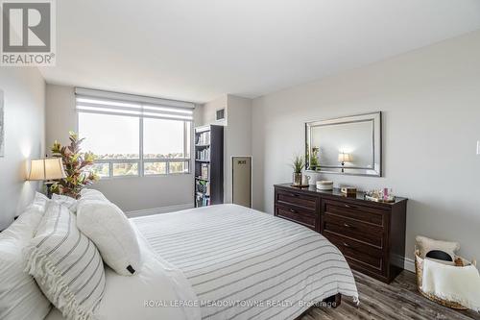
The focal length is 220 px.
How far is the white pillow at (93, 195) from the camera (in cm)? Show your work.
Opposite edges: (79, 197), (108, 199)
Physical size ≈ 24.6 cm
Size in pixels = √((108 - 79)² + (199 - 197)²) = 29 px
Distance = focal length × physical size / size in pixels = 220 × 24.6 / 29 = 186.6 cm
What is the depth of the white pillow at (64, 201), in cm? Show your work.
Opposite edges: (52, 194), (76, 209)
Physical size ≈ 21.5 cm
Size in pixels = √((76 - 52)² + (209 - 194)²) = 28 px
Distance = focal length × physical size / size in pixels = 220 × 21.5 / 28 = 168.9 cm
